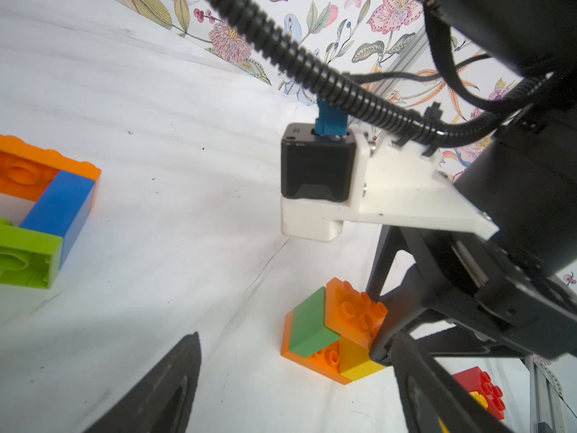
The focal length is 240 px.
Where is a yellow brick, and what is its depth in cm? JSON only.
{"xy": [357, 366], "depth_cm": 16.8}
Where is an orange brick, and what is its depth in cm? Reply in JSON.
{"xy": [355, 316], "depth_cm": 15.0}
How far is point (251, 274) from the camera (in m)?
0.205
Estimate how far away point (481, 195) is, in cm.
10.5
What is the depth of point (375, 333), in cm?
15.1
